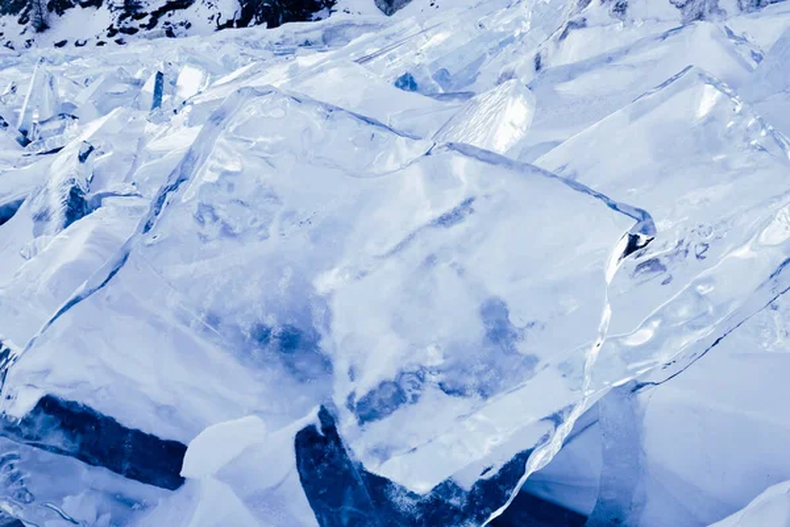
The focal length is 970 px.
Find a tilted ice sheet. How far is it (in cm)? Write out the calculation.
Pixel: (624, 81)
Edges: (514, 146), (730, 38)
Apparent size = √((730 − 514)² + (146 − 38)²) = 241 px
True size ≈ 87.2 cm
Depth = focal length × true size / apparent size = 970 × 87.2 / 241 = 351.0 cm
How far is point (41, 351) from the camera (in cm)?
238.6
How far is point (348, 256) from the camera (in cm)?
242.5
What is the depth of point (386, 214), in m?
2.444
